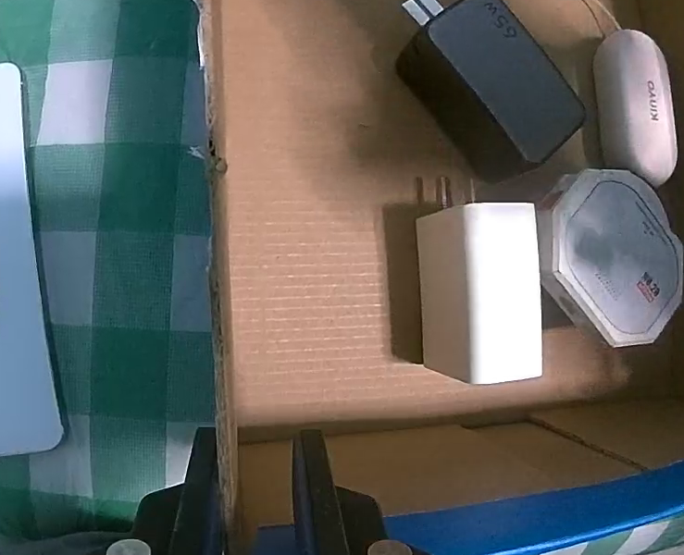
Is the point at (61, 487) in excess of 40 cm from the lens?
no

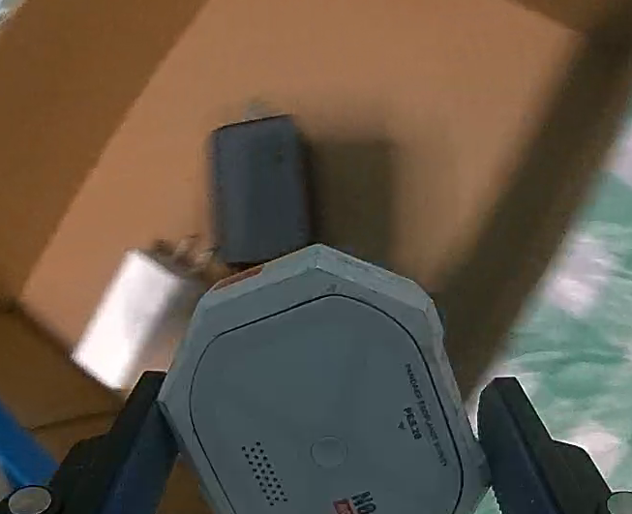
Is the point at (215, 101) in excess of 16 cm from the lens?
yes

